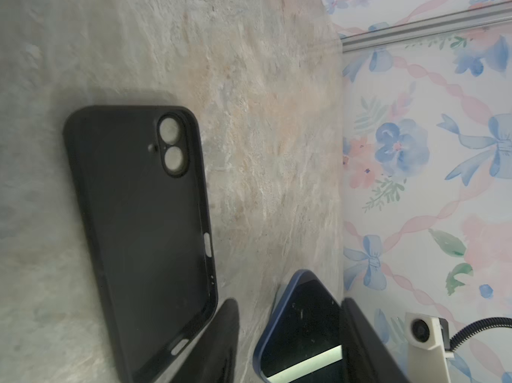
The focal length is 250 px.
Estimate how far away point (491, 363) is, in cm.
59.5
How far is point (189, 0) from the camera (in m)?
0.187
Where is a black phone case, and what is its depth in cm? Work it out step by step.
Pixel: (144, 207)
Edge pixels: (125, 105), (176, 344)
Apparent size = √((176 − 125)² + (344 − 105)²) = 244 px
Real size ≈ 15.0 cm
Distance from the camera = focal length × real size ÷ apparent size = 250 × 15.0 ÷ 244 = 15.4 cm
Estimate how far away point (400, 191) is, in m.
0.678
